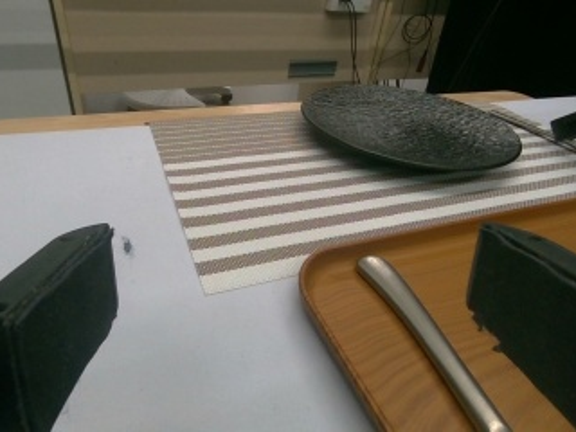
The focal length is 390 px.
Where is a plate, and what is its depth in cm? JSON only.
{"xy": [416, 130], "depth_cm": 39.9}
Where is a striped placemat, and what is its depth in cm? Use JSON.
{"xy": [276, 198], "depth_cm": 29.0}
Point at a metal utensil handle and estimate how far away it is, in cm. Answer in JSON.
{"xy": [378, 274], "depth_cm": 21.7}
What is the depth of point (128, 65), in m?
1.32
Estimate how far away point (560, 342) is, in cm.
7.0
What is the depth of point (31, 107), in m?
1.25
